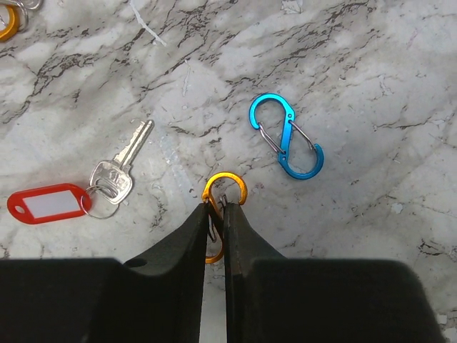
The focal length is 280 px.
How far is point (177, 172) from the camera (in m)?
0.16
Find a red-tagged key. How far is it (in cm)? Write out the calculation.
Pixel: (48, 204)
Edges: (9, 211), (89, 196)
Size in the image = sqrt((89 - 9)**2 + (211 - 196)**2) = 81 px
True size ~ 4.9 cm
Distance from the camera = focal length * true size / size in the image = 280 * 4.9 / 81 = 16.9 cm
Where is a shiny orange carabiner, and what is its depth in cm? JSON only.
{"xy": [207, 196], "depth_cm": 15.6}
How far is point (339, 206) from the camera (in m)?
0.15
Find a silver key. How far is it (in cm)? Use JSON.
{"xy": [110, 173], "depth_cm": 16.1}
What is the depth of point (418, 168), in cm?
15.0
